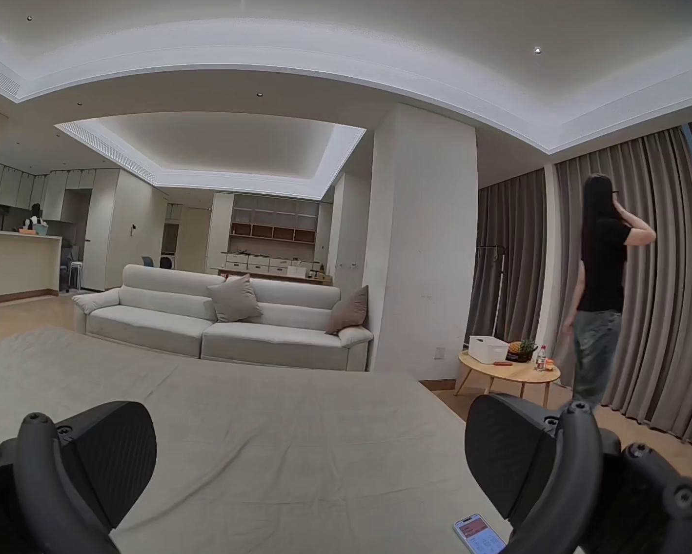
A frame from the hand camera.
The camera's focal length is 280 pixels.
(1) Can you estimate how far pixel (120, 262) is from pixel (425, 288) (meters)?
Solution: The estimated distance from pixel (120, 262) to pixel (425, 288) is 5.49 meters.
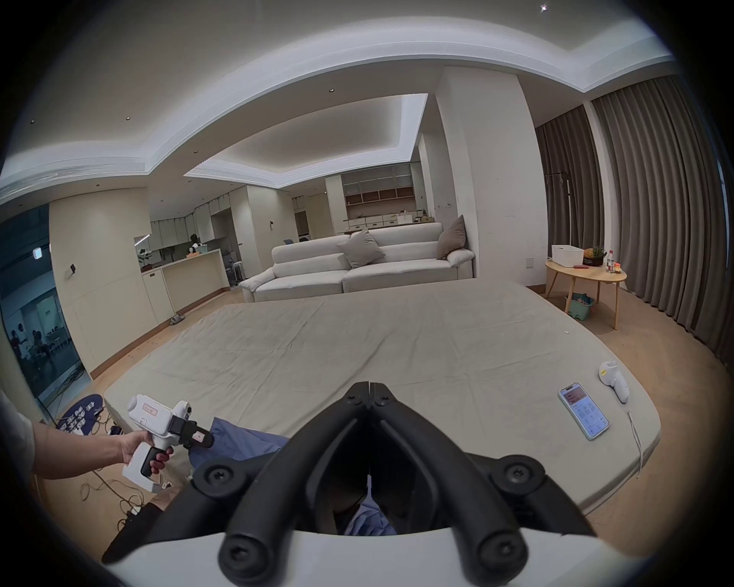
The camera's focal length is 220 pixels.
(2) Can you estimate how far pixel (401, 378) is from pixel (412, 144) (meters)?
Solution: The estimated distance from pixel (401, 378) to pixel (412, 144) is 4.85 meters.
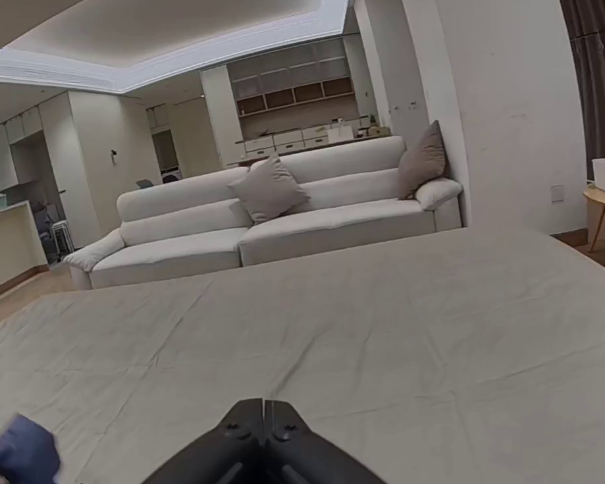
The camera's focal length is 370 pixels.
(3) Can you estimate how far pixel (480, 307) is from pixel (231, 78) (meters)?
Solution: The estimated distance from pixel (480, 307) to pixel (231, 78) is 5.93 meters.
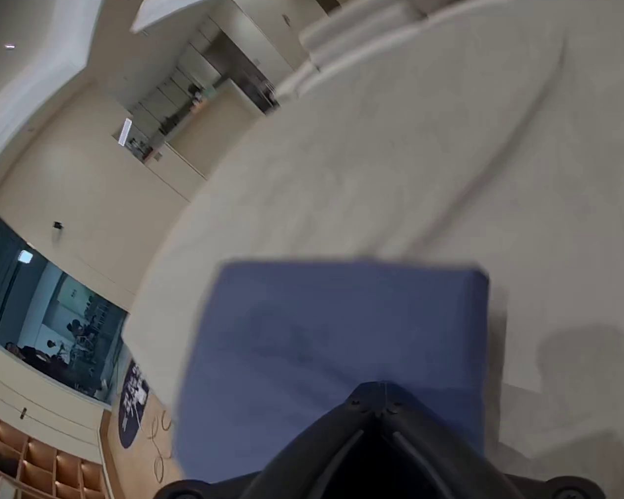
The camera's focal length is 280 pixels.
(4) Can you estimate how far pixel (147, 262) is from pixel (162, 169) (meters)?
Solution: The estimated distance from pixel (147, 262) to pixel (162, 169) is 1.13 meters.
